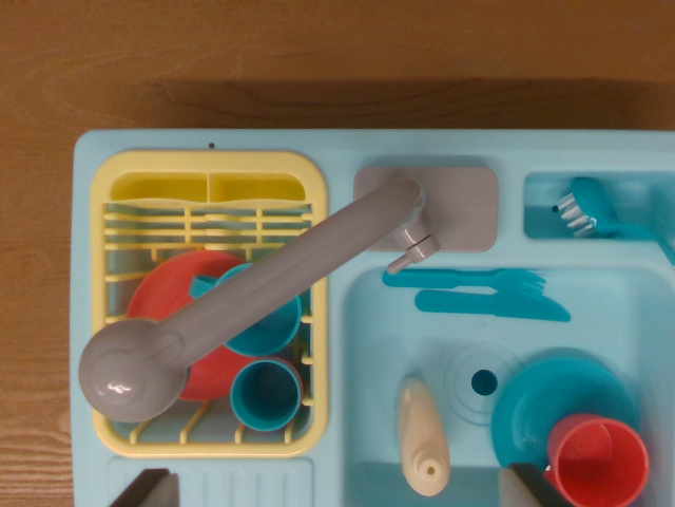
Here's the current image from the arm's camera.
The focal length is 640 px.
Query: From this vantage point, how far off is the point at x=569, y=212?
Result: 404 millimetres
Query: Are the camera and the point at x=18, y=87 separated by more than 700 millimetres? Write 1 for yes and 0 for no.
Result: 0
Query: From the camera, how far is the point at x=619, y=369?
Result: 447 millimetres
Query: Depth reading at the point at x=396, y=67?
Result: 493 millimetres
